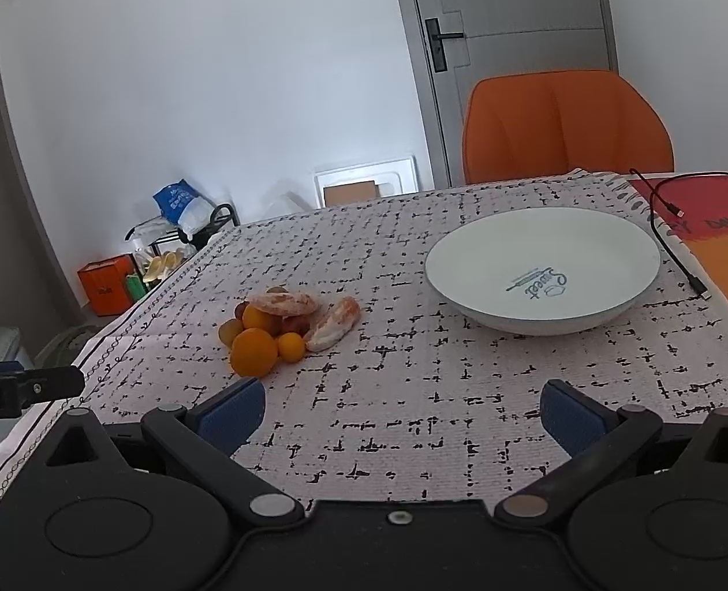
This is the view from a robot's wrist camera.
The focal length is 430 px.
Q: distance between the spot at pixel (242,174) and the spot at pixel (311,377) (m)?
1.89 metres
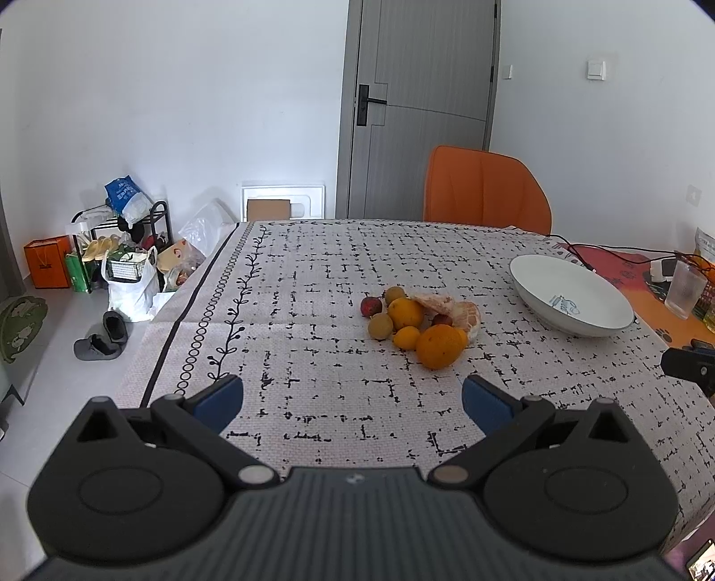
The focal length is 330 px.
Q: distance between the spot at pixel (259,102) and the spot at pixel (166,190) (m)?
0.74 metres
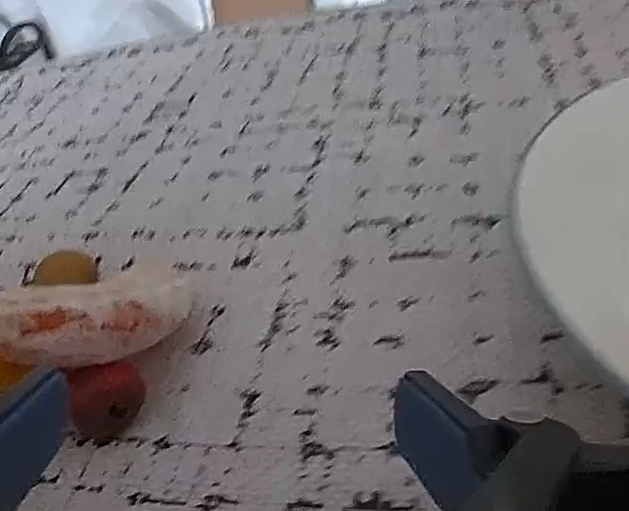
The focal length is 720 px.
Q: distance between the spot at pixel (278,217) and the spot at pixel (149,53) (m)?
0.28 metres
